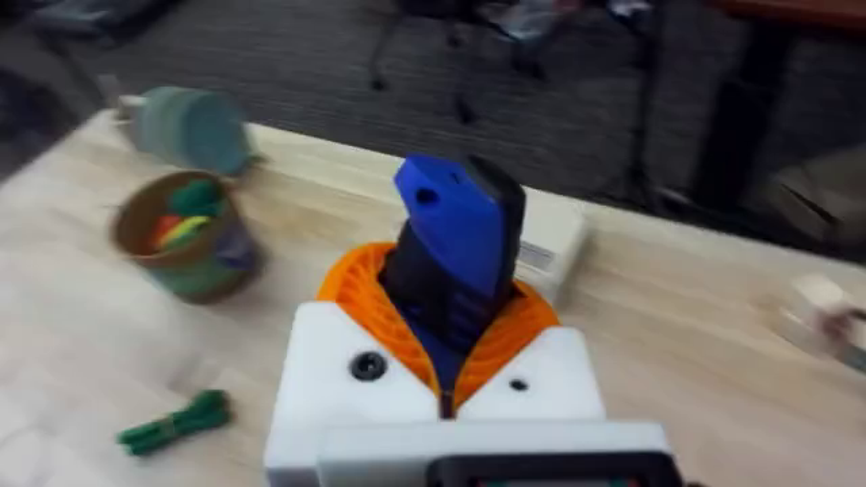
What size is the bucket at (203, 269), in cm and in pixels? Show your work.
Actual size ≈ 16.4 cm
Edge pixels: (143, 188), (241, 286)
Size in the image = √((241 - 143)² + (286 - 188)²) = 139 px
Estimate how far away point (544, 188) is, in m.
1.924
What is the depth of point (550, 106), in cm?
226.0
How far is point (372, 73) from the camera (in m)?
2.630
